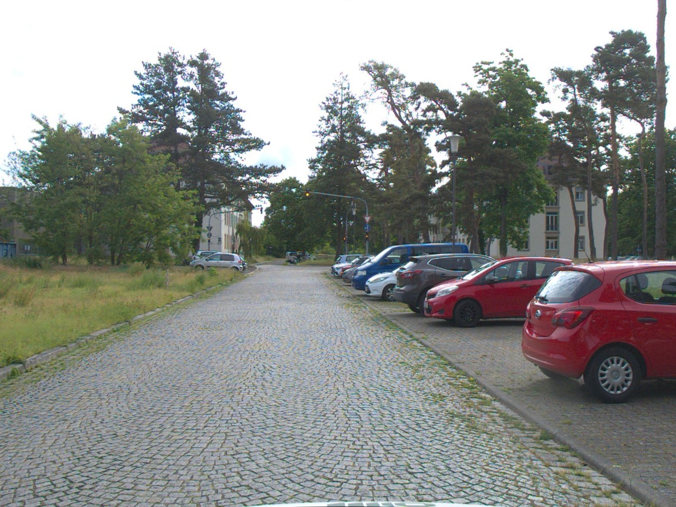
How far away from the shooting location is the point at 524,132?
60767 mm

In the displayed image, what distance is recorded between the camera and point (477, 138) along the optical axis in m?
49.1

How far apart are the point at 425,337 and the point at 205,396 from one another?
21.4 ft

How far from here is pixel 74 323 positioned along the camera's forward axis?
13.5 meters

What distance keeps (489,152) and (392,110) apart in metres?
20.1

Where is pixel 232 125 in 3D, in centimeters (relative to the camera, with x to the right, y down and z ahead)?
(-1057, -1219, 6817)

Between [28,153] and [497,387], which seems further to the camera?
[28,153]

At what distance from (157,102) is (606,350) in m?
63.4

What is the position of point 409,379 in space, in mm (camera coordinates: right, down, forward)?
(909, 1516, 8643)

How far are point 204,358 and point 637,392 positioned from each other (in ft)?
19.3

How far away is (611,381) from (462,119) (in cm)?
4440

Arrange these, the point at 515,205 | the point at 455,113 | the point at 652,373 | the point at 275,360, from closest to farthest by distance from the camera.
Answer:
the point at 652,373
the point at 275,360
the point at 455,113
the point at 515,205

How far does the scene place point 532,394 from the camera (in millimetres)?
7832

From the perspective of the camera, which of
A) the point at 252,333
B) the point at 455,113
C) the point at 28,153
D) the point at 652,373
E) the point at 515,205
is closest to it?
the point at 652,373

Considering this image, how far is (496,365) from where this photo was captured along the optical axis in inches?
388

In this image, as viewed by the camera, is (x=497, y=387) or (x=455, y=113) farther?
(x=455, y=113)

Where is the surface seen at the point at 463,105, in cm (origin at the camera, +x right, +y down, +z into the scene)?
(965, -1080, 5224)

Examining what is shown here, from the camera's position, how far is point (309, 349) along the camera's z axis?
10929 millimetres

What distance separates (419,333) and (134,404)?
767 cm

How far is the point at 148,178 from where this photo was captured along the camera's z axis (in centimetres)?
4883

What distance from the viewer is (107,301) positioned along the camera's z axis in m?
18.7

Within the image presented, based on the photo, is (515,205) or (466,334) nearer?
(466,334)

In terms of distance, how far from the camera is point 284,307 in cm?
1962
